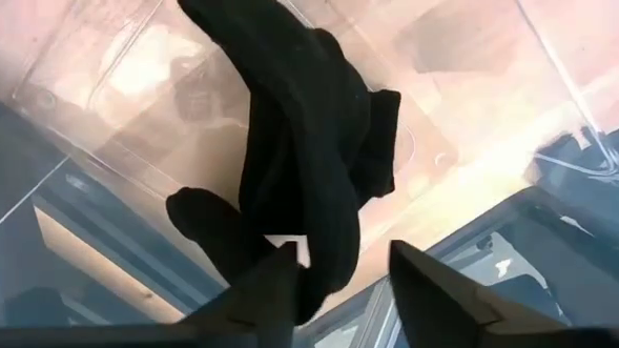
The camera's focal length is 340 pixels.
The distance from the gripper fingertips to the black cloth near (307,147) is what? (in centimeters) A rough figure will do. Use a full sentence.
The gap between the jaw tips and the black cloth near (307,147) is about 4 cm.
